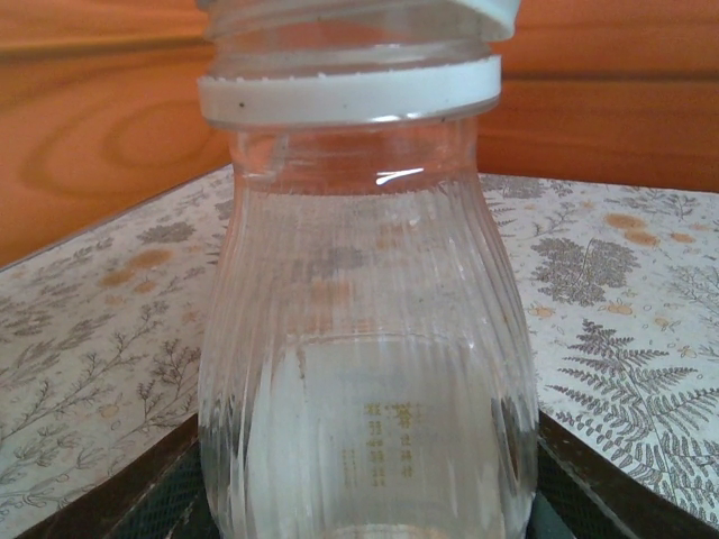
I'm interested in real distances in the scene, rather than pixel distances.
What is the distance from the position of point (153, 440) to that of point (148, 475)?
0.670 ft

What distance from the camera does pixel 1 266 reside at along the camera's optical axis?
1.456 feet

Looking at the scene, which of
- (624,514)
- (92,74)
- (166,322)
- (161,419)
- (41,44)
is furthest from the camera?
(92,74)

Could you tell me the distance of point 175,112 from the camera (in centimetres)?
64.4

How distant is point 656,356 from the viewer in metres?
0.28

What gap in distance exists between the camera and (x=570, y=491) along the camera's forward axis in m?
0.06

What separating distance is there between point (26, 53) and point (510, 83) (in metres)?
0.56

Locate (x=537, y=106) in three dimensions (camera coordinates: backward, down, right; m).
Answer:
(-0.585, -0.218, 0.238)

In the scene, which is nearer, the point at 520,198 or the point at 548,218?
the point at 548,218

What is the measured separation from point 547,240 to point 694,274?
0.396 feet

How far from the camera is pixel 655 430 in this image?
22.9 centimetres

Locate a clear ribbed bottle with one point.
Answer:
[360, 337]

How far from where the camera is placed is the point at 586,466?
62 mm

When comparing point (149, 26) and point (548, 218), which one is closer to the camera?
point (548, 218)

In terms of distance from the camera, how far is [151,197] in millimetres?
624

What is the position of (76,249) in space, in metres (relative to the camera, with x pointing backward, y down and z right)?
(-0.449, -0.019, -0.293)

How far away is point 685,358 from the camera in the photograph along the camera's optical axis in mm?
276

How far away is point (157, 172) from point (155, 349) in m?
0.41
